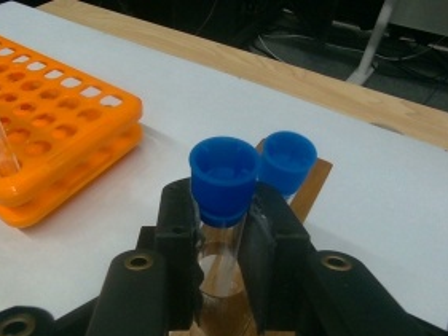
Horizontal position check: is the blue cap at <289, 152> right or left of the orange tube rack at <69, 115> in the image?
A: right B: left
A
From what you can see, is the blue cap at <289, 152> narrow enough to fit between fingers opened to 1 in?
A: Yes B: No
A
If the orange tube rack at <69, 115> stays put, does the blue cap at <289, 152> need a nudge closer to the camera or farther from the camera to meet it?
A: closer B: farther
B
